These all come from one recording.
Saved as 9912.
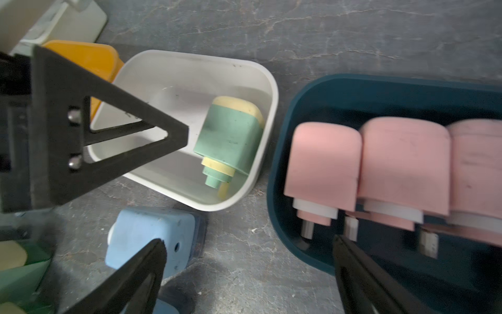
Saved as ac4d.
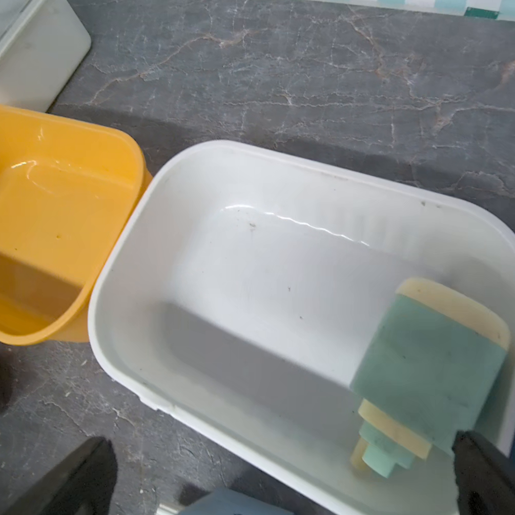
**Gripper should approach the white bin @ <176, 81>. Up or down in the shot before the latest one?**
Up.

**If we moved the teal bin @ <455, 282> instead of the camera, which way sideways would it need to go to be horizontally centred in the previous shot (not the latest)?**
Left.

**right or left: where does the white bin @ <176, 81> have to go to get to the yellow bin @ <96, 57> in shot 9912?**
Left.

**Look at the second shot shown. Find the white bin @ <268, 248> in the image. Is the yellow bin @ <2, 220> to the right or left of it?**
Left.

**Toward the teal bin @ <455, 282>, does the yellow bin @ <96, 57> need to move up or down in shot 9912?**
Down.

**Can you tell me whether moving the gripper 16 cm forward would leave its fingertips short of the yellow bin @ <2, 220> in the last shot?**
Yes.

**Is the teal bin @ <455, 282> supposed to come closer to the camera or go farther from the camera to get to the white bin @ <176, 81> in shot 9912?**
Farther.

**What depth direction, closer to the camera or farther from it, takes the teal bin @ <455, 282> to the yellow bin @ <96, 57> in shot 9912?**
Farther.

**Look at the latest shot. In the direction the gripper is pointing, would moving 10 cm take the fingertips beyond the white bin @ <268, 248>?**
No.

